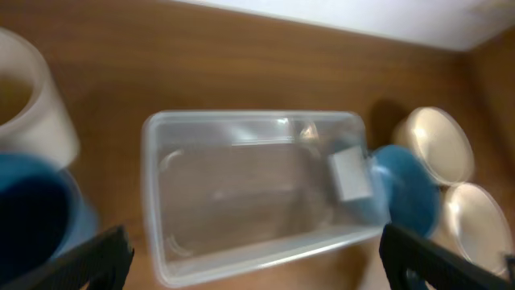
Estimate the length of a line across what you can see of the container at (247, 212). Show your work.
True span ≈ 18.7 cm
Edges: (242, 112), (276, 263)
Span in pixels = √((276 - 242)² + (263 - 112)²) = 155 px
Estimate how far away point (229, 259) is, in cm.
36.2
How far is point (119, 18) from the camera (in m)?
0.423
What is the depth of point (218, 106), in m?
0.441
